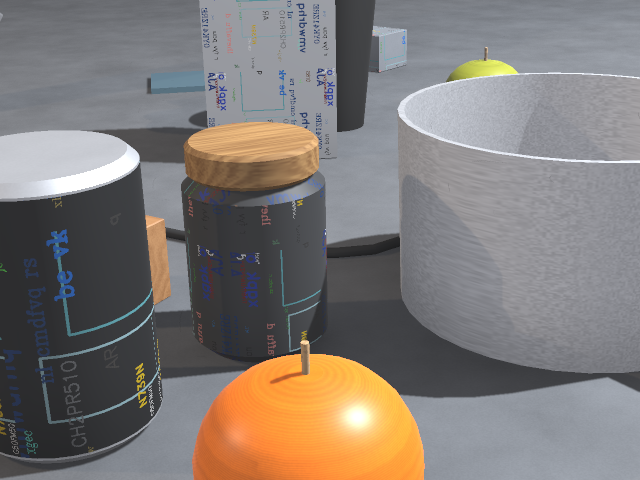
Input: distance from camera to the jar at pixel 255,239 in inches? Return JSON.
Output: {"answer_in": 15.1}
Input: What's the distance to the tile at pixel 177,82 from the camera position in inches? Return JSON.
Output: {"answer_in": 36.8}
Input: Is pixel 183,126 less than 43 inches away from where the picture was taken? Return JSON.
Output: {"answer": true}
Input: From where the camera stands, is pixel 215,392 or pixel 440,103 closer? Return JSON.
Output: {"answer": "pixel 215,392"}
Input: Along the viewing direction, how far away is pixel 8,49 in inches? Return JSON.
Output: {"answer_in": 45.8}
